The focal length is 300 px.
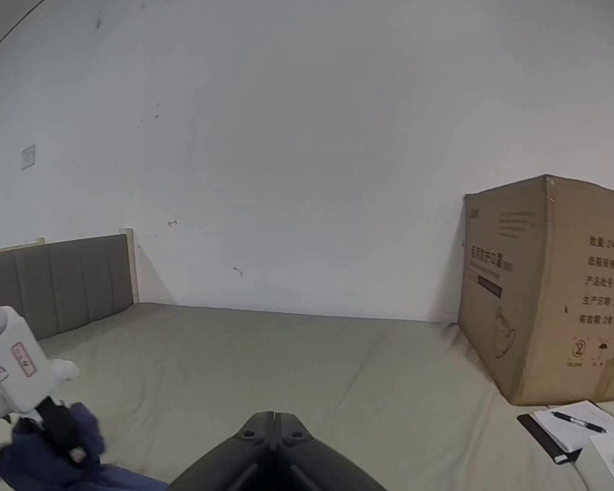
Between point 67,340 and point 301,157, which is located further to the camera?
point 301,157

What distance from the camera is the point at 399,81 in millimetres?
1099

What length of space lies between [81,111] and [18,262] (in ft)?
3.903

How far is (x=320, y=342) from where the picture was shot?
90.9 cm

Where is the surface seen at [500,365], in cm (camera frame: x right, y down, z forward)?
(50.1, 28.2, 63.9)

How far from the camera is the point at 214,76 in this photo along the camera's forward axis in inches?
49.09

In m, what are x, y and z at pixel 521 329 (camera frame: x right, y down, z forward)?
(0.492, 0.168, 0.570)

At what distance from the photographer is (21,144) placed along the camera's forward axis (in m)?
1.572

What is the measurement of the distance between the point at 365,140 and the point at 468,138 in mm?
410

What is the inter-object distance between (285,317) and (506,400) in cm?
82.6

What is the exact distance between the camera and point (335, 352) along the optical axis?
829mm

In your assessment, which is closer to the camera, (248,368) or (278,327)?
(248,368)

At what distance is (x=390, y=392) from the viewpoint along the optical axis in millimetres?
613

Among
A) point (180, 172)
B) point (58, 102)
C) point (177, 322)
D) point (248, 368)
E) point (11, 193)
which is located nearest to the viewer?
point (248, 368)

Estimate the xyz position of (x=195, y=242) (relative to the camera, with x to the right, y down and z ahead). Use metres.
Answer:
(-0.501, -0.023, 1.323)

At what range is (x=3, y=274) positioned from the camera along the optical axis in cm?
67.2

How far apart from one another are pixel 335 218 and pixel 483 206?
552 mm

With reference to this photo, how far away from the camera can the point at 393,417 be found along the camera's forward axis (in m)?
0.518

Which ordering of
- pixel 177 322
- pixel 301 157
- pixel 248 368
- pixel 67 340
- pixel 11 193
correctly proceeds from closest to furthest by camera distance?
pixel 248 368 → pixel 67 340 → pixel 177 322 → pixel 301 157 → pixel 11 193

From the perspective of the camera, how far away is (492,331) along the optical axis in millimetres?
741

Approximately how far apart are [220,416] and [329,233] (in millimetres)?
828

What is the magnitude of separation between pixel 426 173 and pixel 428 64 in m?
0.471
